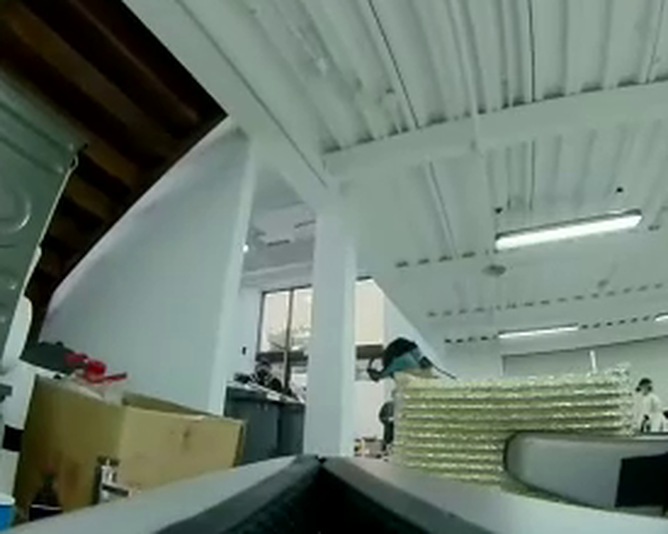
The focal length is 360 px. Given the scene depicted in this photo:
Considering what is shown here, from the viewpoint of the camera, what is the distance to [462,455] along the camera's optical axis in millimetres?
169

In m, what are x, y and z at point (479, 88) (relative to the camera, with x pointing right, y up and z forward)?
(0.837, 1.019, 1.929)

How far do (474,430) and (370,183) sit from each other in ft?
8.731

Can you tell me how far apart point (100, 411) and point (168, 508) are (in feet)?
3.379

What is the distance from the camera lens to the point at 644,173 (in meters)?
2.385

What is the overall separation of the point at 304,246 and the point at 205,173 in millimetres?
1981

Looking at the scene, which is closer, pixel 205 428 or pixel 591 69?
pixel 205 428

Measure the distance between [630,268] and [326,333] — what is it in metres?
3.829

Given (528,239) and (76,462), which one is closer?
(76,462)

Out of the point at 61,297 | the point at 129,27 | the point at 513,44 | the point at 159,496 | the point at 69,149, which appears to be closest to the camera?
the point at 159,496

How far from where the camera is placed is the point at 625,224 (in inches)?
93.74

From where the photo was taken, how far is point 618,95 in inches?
69.54

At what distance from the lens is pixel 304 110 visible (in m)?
2.124

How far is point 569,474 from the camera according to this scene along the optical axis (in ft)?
0.412

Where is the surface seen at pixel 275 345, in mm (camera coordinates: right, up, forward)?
(-739, -1010, 4566)

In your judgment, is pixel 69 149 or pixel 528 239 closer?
pixel 69 149

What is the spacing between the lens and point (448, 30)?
64.20 inches

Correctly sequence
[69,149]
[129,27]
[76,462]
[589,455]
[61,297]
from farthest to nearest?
[61,297] → [129,27] → [69,149] → [76,462] → [589,455]

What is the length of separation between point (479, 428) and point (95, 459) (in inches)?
40.03

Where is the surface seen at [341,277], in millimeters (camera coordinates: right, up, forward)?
(49, -71, 2397)

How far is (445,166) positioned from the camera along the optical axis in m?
2.536

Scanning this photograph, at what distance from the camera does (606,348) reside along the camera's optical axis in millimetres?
4970

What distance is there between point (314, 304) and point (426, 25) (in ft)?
5.694
